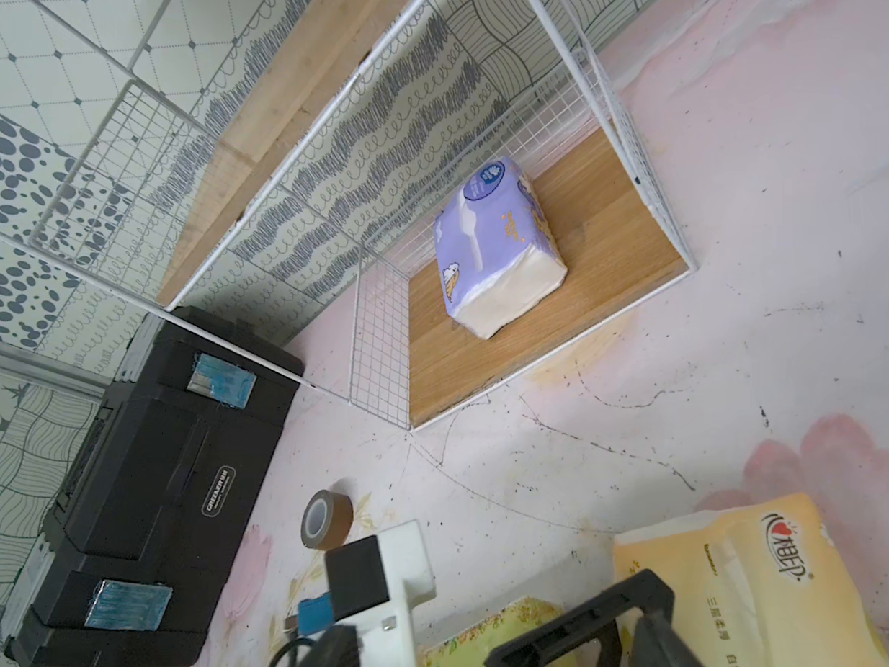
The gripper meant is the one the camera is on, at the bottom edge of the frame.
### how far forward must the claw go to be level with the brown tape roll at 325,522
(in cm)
31

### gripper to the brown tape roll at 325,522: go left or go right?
left

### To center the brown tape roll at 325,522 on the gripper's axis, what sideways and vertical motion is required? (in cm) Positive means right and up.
-17, -26

